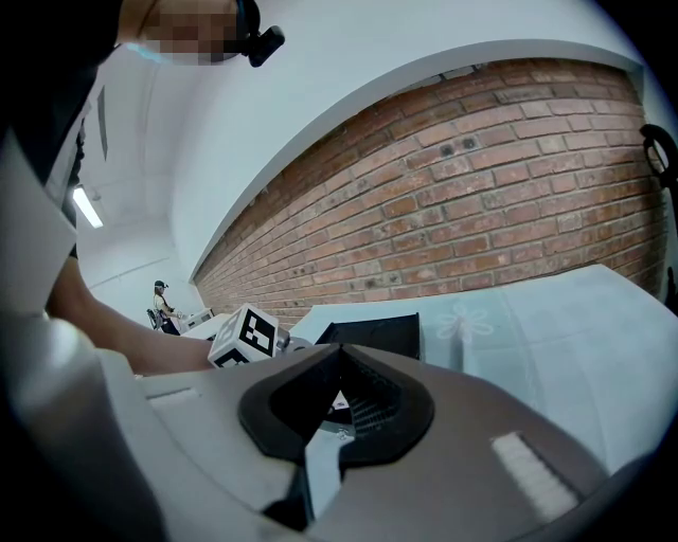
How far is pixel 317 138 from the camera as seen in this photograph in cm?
46.6

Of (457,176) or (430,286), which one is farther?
(430,286)

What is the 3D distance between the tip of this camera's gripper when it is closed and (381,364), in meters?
0.04

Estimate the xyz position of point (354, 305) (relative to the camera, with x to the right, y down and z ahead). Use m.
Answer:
(0.054, 0.162, 0.672)

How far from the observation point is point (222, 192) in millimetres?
746

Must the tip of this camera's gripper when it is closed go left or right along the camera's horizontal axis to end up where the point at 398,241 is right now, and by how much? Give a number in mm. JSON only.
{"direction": "right", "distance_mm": 196}

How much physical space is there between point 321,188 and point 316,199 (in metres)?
0.05

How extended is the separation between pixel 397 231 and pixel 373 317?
30.1 cm

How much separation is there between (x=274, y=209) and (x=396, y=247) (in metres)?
0.62

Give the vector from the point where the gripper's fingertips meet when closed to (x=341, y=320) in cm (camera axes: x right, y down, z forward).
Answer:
(0.6, 14.9, 48.9)

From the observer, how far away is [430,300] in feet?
1.60

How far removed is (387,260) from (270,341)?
0.46m

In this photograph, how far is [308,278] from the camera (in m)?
0.79

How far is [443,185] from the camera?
387 mm

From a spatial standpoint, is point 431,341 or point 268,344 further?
point 431,341

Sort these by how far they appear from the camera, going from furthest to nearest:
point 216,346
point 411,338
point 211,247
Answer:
1. point 211,247
2. point 411,338
3. point 216,346

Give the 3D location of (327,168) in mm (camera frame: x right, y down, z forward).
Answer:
(-52, -372, 547)

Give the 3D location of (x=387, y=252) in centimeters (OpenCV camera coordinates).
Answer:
(15.8, -5.2, 54.3)

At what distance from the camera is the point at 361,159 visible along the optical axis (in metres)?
0.48

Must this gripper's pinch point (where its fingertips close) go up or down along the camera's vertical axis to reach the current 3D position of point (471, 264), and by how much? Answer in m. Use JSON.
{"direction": "up", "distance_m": 0.063}

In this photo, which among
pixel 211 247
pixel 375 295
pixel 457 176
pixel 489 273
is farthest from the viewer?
pixel 211 247

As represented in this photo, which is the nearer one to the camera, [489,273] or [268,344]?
[268,344]

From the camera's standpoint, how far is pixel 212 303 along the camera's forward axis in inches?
89.65

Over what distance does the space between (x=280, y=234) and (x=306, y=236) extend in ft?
0.61

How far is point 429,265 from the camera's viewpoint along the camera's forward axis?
482mm

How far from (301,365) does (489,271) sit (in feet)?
1.86

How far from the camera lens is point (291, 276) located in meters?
0.85
